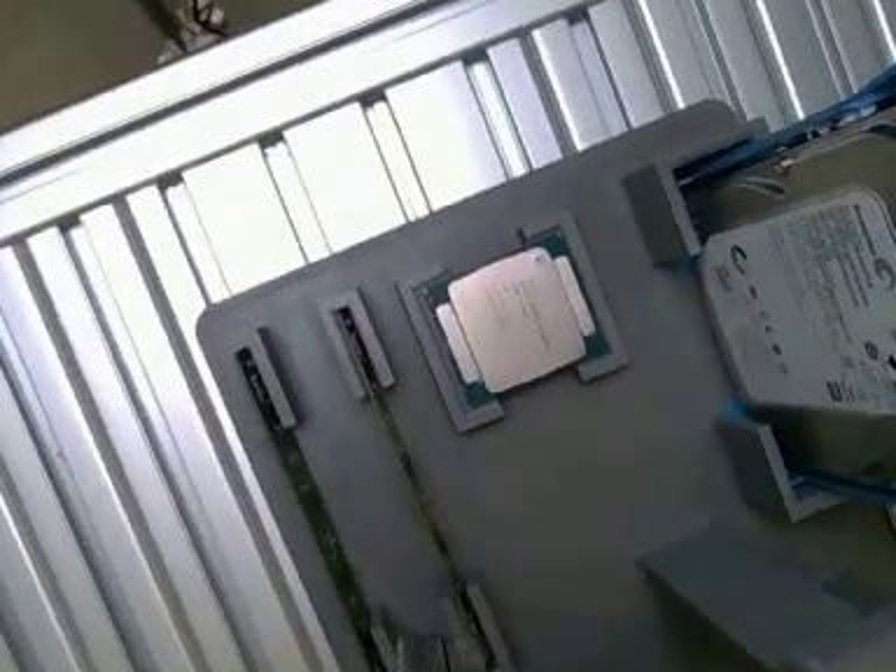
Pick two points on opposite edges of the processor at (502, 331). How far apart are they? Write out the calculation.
Real span ≈ 5.8 cm
Endpoints: (444, 360), (596, 287)
Span in pixels = √((596 - 444)² + (360 - 287)²) = 169 px
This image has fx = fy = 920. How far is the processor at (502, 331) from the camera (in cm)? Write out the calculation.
Distance = focal length · real span / span in pixels = 920 · 5.8 / 169 = 31.6 cm
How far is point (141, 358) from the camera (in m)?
0.336
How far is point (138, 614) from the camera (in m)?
0.342
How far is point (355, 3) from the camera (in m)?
0.326
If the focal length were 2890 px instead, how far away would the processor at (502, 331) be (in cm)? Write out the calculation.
Distance = focal length · real span / span in pixels = 2890 · 5.8 / 169 = 99.2 cm
